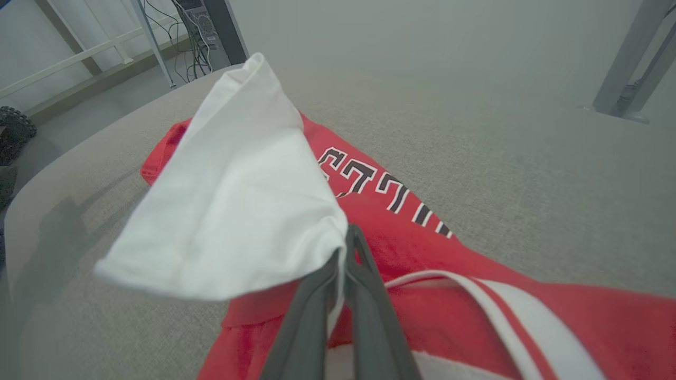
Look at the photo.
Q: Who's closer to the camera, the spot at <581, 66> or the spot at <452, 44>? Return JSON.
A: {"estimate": "spot at <581, 66>"}
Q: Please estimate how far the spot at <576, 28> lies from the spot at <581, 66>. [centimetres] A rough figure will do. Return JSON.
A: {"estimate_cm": 6}
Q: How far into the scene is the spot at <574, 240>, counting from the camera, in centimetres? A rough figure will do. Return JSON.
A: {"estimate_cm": 14}
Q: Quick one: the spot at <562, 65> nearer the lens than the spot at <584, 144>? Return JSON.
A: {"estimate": false}
